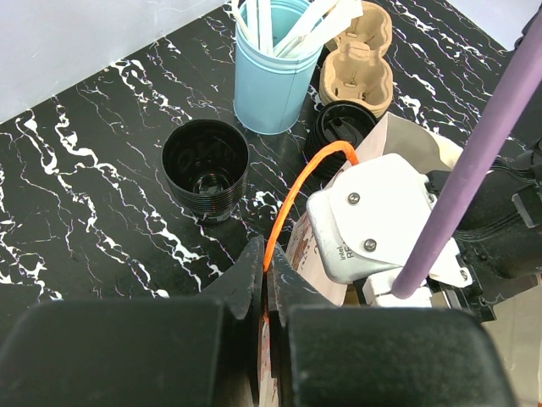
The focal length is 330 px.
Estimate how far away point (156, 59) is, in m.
0.527
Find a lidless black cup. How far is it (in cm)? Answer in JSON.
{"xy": [206, 153], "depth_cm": 39.2}
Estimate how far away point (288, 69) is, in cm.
37.5
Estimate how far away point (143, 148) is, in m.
0.474
